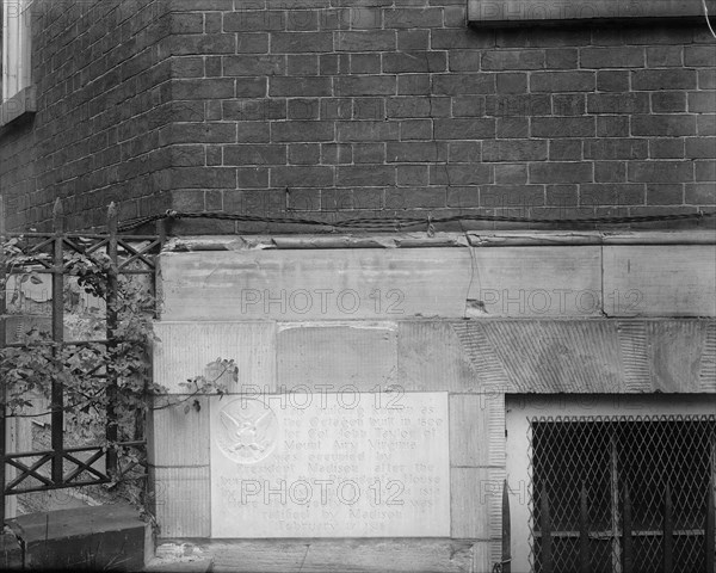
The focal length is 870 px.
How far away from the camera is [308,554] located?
16.3ft

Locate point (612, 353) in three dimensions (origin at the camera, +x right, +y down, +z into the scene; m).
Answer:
(1.45, 0.38, 4.96)

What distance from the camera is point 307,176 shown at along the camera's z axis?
5.16 metres

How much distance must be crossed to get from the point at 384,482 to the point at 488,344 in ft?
3.26

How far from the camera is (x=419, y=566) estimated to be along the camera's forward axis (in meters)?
4.91

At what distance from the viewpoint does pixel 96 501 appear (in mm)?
5703

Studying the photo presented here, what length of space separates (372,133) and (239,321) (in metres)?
1.36

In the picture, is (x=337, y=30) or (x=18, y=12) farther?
(x=18, y=12)

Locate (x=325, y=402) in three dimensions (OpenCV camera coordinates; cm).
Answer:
(-19, 67, 500)

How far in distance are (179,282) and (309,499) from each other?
146 centimetres

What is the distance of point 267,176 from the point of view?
517 cm

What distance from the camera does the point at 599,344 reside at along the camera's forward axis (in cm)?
496

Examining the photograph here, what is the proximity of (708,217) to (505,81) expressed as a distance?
141cm

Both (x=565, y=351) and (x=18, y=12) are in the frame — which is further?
(x=18, y=12)

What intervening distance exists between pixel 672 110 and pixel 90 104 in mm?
3900

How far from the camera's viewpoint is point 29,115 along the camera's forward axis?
720cm

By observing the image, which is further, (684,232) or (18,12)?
(18,12)

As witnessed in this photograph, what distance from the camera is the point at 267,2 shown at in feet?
17.0

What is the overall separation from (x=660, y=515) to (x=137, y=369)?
3198mm

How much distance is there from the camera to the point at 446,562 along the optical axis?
4.92m

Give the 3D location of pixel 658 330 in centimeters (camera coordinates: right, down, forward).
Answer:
(170, 25, 493)
